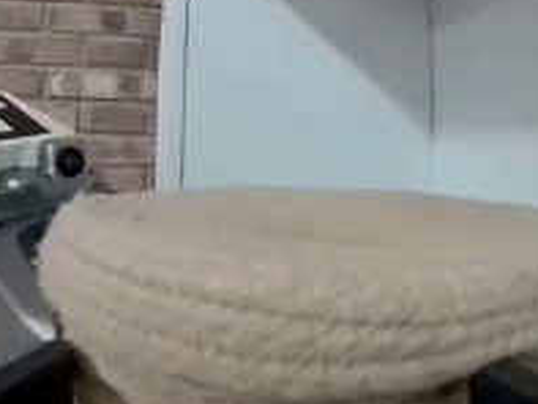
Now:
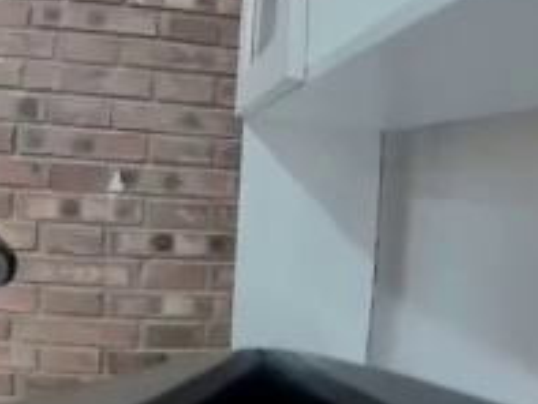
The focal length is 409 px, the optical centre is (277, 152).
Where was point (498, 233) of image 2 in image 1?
hidden
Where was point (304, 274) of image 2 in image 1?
hidden
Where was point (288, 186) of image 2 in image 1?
hidden
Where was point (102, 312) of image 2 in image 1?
hidden
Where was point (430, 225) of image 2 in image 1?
hidden
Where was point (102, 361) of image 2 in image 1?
out of view
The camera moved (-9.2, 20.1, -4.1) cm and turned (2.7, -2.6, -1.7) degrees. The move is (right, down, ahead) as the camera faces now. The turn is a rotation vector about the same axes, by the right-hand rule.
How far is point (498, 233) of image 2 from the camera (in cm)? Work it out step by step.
Match in image 1: hidden, so can't triangulate
Depth ≈ 52.2 cm
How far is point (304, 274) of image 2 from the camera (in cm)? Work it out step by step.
Match in image 1: hidden, so can't triangulate
Depth ≈ 64.9 cm
